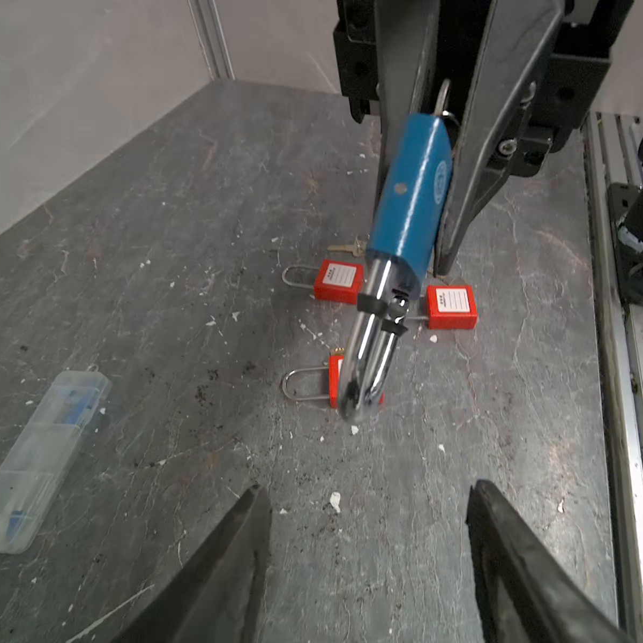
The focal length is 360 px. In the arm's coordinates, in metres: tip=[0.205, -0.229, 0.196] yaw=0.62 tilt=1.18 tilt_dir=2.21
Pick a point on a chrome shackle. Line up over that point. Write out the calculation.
Chrome shackle: pixel (364, 356)
Where the gripper would land: (380, 587)
Gap right in the picture: about 0.001 m
Gap up in the picture: about 0.022 m
Picture right, in the arm's axes = (cos(yaw), sin(yaw)) = (cos(0.62), sin(0.62)) = (0.814, 0.581)
Picture up, in the arm's axes = (-sin(yaw), cos(yaw)) = (-0.581, 0.814)
Move = gap right * picture right + gap up * picture up = 0.001 * (0.814, 0.581) + 0.022 * (-0.581, 0.814) = (-0.012, 0.018) m
Target = tip + move = (0.205, -0.229) + (-0.012, 0.018) = (0.193, -0.211) m
Distance to move = sqrt((-0.012)^2 + 0.018^2) = 0.022 m
Lined up to begin with (within 0.02 m)? 0.022 >= 0.02, so no
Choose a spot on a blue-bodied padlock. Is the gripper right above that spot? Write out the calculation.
Blue-bodied padlock: pixel (412, 189)
Where the gripper would land: (380, 587)
Gap right in the picture: about 0.014 m
Gap up in the picture: about 0.052 m
Picture right, in the arm's axes = (cos(yaw), sin(yaw)) = (cos(0.62), sin(0.62)) = (0.814, 0.581)
Picture up, in the arm's axes = (-sin(yaw), cos(yaw)) = (-0.581, 0.814)
Move = gap right * picture right + gap up * picture up = 0.014 * (0.814, 0.581) + 0.052 * (-0.581, 0.814) = (-0.019, 0.050) m
Target = tip + move = (0.205, -0.229) + (-0.019, 0.050) = (0.186, -0.179) m
Distance to move = sqrt((-0.019)^2 + 0.050^2) = 0.053 m
Lined up (within 0.02 m)? 0.053 >= 0.02, so no
